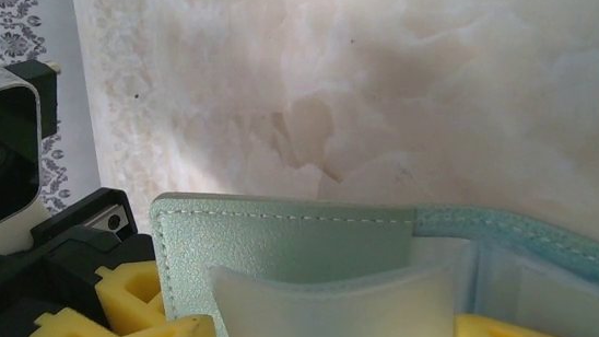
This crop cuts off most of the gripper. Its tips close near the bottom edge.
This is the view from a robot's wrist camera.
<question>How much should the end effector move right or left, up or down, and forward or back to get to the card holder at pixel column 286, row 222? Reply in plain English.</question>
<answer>9 millimetres left, 25 millimetres up and 6 millimetres forward to reach the card holder at pixel column 286, row 222.</answer>
